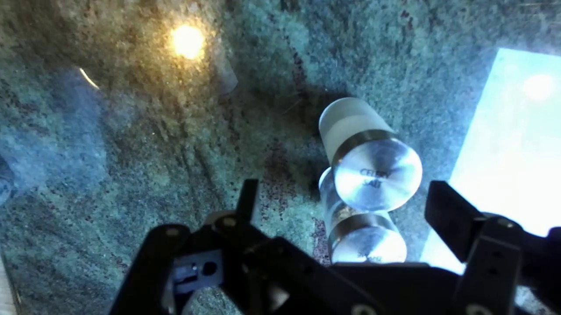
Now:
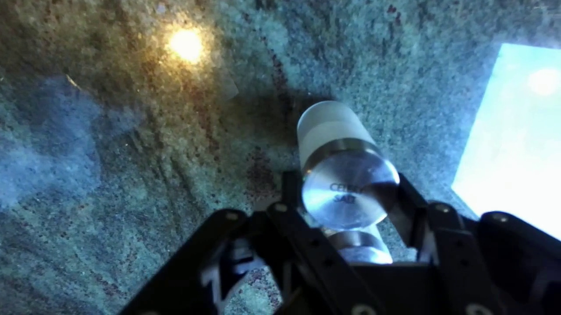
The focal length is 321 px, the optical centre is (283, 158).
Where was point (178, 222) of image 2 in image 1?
[197, 208]
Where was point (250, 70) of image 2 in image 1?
[273, 67]
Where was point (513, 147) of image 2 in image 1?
[511, 144]
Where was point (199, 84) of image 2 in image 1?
[224, 78]
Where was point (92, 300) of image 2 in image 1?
[111, 282]
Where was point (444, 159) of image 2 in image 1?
[448, 153]
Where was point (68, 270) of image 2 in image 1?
[90, 253]
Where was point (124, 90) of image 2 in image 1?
[154, 82]
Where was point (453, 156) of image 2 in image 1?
[456, 151]
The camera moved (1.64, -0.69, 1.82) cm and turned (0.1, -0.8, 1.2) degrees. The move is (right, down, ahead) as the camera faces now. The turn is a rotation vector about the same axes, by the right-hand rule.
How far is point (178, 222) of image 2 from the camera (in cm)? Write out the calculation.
Match in image 1: (197, 208)
Lens distortion: small
Corrected for the turn = (197, 208) rotated by (-0.1, 0.8, -1.2) degrees = (203, 210)
Disparity in x = 203 − 178 = 25 px
Pixels from centre = 203 − 283 = -80 px
Depth = (focal length × move right − pixels from centre × move ahead) ÷ disparity = (321 × 1.64 − (-80) × 1.82) ÷ 25 = (526.44 − (-145.6)) ÷ 25 = 672.04 ÷ 25 = 26.9 cm
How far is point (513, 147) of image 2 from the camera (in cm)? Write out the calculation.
Match in image 1: (511, 144)
Lens distortion: small
Corrected for the turn = (511, 144) rotated by (-0.1, 0.8, -1.2) degrees = (517, 140)
Disparity in y = 140 − 147 = -7 px, too small to triangulate
Estimated depth ≈ 23.7 cm
